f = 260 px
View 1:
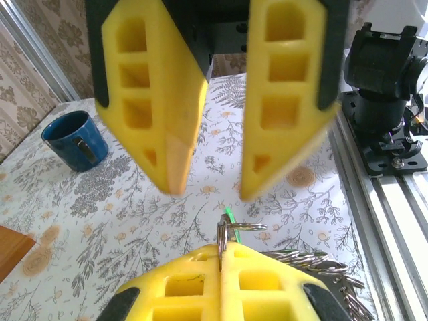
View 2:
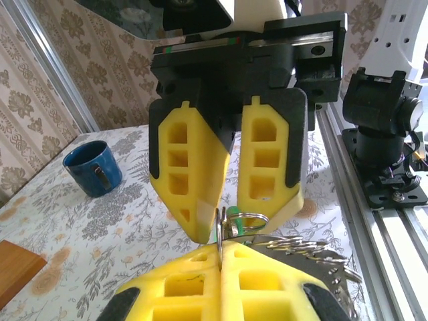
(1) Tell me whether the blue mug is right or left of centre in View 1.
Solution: left
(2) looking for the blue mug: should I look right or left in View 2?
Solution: left
